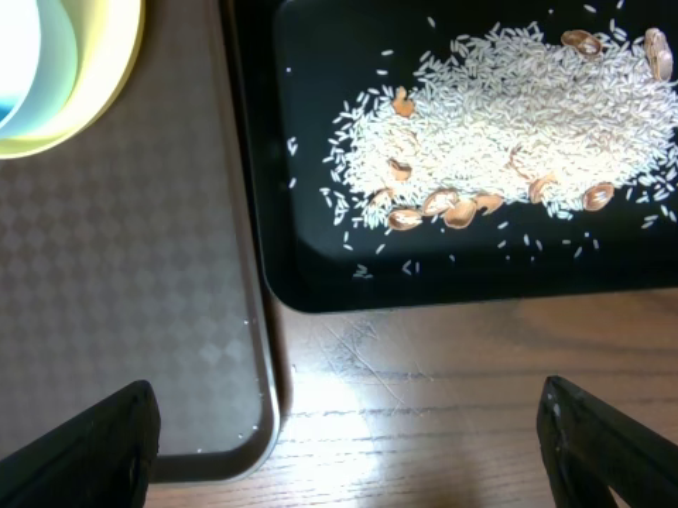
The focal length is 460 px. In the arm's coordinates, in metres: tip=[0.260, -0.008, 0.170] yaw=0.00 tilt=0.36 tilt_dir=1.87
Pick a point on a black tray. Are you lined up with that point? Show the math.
Black tray: pixel (319, 37)
Going straight down, the gripper lands at: (374, 286)
Offset right in the image: about -0.032 m
Offset up in the image: about 0.143 m
Image right, in the arm's axes = (cos(yaw), sin(yaw)) = (cos(0.00), sin(0.00)) = (1.000, 0.000)
Image up, in the arm's axes = (-sin(yaw), cos(yaw)) = (0.000, 1.000)
Move = offset right * image right + offset up * image up = -0.032 * (1.000, 0.000) + 0.143 * (0.000, 1.000) = (-0.032, 0.143) m
Goal = tip + move = (0.260, -0.008) + (-0.032, 0.143) = (0.228, 0.135) m
Distance to move = sqrt((-0.032)^2 + 0.143^2) = 0.147 m
Lined up (within 0.02 m)? 0.147 >= 0.02, so no
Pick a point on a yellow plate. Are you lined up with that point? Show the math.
Yellow plate: pixel (109, 20)
Going straight down, the gripper lands at: (374, 286)
Offset right in the image: about -0.157 m
Offset up in the image: about 0.156 m
Image right, in the arm's axes = (cos(yaw), sin(yaw)) = (cos(0.00), sin(0.00)) = (1.000, 0.000)
Image up, in the arm's axes = (-sin(yaw), cos(yaw)) = (0.000, 1.000)
Move = offset right * image right + offset up * image up = -0.157 * (1.000, 0.000) + 0.156 * (0.000, 1.000) = (-0.157, 0.156) m
Goal = tip + move = (0.260, -0.008) + (-0.157, 0.156) = (0.103, 0.148) m
Distance to move = sqrt((-0.157)^2 + 0.156^2) = 0.221 m
Lined up (within 0.02 m)? 0.221 >= 0.02, so no
